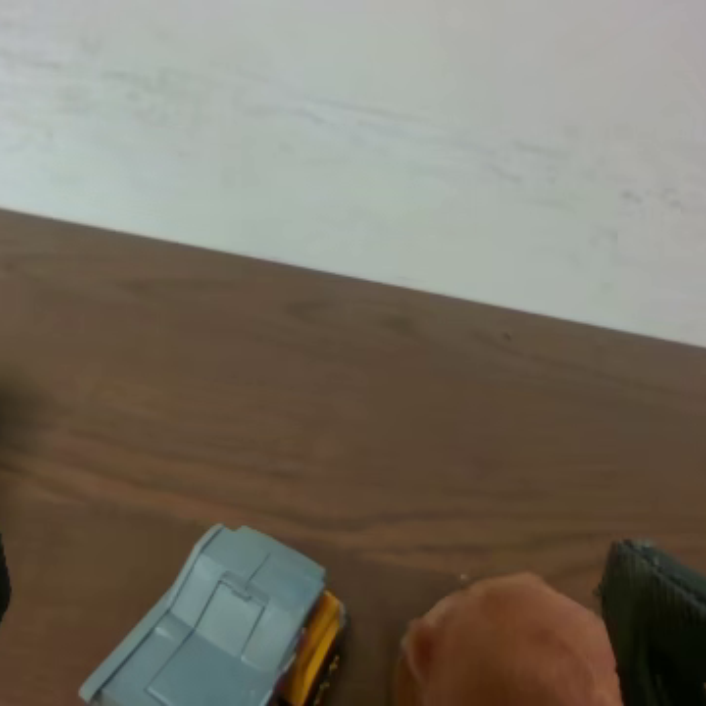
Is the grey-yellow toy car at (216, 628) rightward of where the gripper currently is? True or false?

False

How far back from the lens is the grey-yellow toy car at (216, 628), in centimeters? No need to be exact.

20 cm

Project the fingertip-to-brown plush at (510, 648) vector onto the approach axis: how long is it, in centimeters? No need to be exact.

7 cm

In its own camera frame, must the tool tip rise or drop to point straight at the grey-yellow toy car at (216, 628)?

Down

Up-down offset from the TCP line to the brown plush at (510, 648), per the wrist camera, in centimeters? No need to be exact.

Down 10 cm

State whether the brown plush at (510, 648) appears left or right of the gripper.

Right

